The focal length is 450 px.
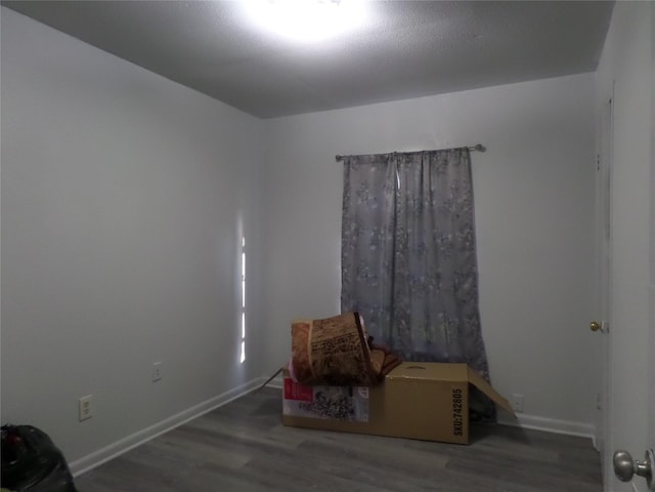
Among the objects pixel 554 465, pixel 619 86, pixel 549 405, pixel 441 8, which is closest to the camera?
pixel 619 86

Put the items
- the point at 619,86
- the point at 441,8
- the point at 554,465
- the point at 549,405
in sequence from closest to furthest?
the point at 619,86
the point at 441,8
the point at 554,465
the point at 549,405

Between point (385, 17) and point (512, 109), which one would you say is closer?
point (385, 17)

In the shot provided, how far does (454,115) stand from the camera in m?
3.36

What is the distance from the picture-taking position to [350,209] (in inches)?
144

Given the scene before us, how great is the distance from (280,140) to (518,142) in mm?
1977

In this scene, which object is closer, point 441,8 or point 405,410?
point 441,8

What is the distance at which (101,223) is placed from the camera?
8.63 ft

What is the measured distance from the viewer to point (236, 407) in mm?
3533

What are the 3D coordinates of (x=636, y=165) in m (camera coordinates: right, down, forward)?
(0.97, -0.25, 1.41)

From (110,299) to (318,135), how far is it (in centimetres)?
212

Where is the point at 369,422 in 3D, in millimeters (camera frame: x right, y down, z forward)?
(284, 1179, 3006)

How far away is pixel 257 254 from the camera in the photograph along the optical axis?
13.3ft

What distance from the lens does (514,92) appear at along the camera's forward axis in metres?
3.19

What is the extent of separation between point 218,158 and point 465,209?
6.40 feet

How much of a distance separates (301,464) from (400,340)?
4.02 ft

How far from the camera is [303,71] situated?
2.96 m

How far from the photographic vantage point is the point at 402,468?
2559 millimetres

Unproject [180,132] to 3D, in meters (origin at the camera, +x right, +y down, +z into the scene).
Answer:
(-1.05, -0.81, 3.22)

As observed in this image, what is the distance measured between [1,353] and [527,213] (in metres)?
3.20

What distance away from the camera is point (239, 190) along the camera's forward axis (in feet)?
12.6

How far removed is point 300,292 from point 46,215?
2094 mm

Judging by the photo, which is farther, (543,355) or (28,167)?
(543,355)
